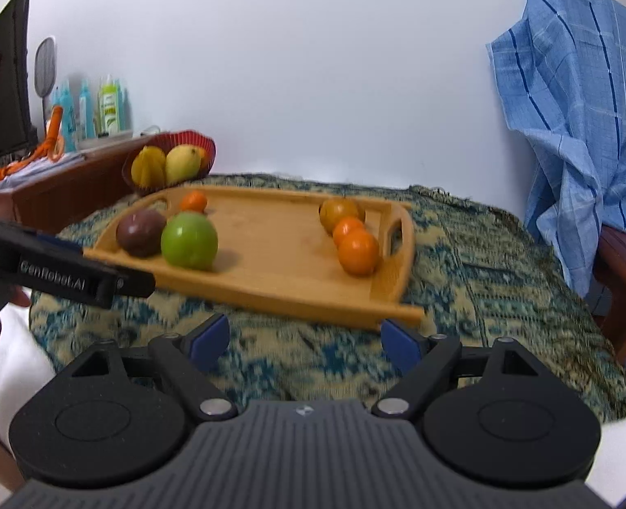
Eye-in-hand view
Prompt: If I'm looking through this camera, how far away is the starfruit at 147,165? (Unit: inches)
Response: 20.2in

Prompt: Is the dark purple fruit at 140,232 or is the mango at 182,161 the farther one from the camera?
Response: The mango

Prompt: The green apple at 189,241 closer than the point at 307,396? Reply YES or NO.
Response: NO

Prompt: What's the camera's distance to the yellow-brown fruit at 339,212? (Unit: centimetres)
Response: 34.1cm

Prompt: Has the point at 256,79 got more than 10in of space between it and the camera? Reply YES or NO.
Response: YES

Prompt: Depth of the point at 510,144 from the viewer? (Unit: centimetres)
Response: 59.4cm

